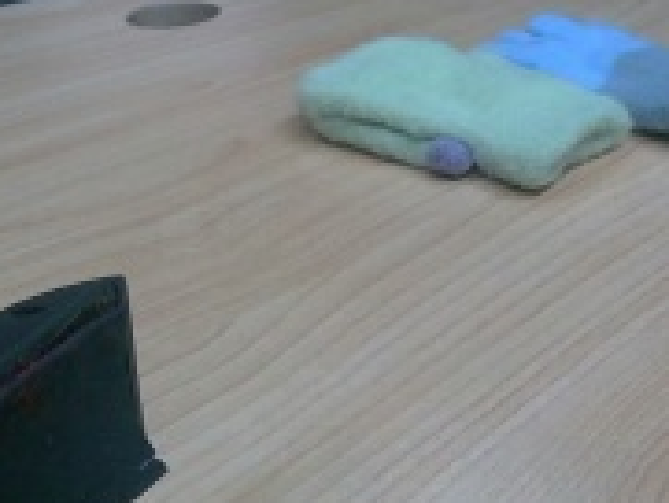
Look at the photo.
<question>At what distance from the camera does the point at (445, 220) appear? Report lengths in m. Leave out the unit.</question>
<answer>0.255</answer>
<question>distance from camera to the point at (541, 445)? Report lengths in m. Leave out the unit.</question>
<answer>0.170</answer>
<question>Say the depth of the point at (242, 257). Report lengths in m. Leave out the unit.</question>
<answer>0.246</answer>
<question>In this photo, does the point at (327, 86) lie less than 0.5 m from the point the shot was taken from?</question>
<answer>Yep.</answer>
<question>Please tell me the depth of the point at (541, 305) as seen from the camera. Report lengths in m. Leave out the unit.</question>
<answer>0.213</answer>
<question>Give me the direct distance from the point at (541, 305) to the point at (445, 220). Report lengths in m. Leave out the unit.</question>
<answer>0.053</answer>
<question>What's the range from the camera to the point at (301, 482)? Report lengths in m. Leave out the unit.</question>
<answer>0.169</answer>
